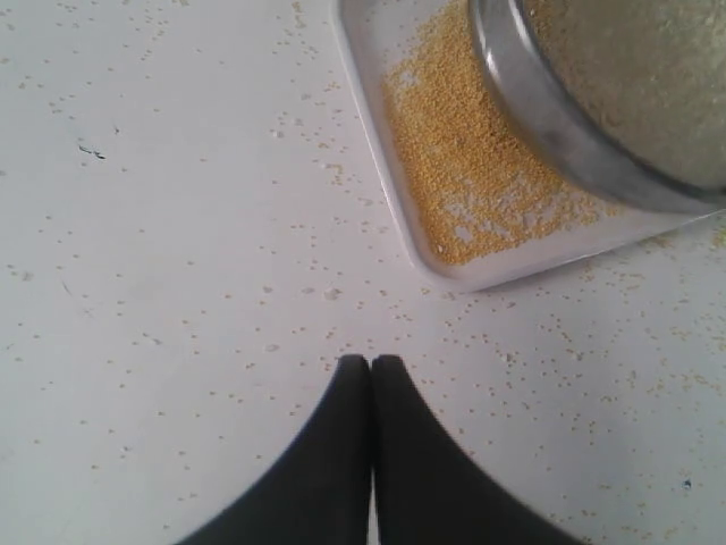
[request] What depth does the camera see the spot at pixel (x=710, y=500) at?
[reply] 307 mm
[request] Estimate the camera's range to the spot at pixel (x=626, y=518).
[reply] 297 mm
[request] Tell me the distance from the viewpoint to the spot at pixel (x=109, y=133).
[reply] 291 mm
[request] Please report the distance between the lens and the spot at pixel (x=418, y=258).
[reply] 298 mm
